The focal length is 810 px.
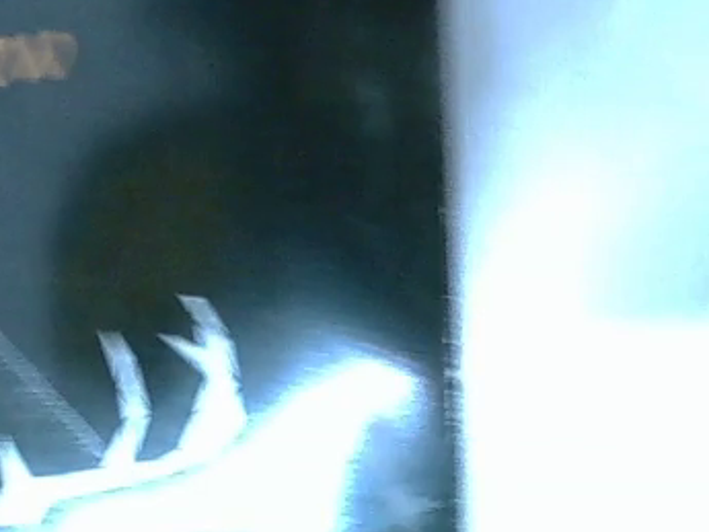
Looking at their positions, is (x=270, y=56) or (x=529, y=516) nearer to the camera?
(x=270, y=56)

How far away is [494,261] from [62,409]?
0.210 ft

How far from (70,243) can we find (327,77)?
0.039 metres

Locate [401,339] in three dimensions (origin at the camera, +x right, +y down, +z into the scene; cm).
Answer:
(0.6, 1.0, 11.2)

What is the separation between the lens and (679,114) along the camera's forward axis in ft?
0.338

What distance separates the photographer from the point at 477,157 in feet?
0.358

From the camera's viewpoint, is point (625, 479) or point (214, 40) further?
point (625, 479)

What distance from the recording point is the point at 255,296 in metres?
0.107

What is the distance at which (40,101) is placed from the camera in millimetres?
97

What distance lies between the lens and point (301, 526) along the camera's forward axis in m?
0.119

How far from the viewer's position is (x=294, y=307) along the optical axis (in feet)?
0.354

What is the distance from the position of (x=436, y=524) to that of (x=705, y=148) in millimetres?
65

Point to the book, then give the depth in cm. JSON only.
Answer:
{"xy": [52, 290], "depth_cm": 10.4}

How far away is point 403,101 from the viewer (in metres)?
0.103

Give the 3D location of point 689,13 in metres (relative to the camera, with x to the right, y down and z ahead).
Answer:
(0.039, -0.030, 0.098)

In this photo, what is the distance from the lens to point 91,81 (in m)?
0.097

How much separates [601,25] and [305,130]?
0.038 m

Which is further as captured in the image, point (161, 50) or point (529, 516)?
point (529, 516)
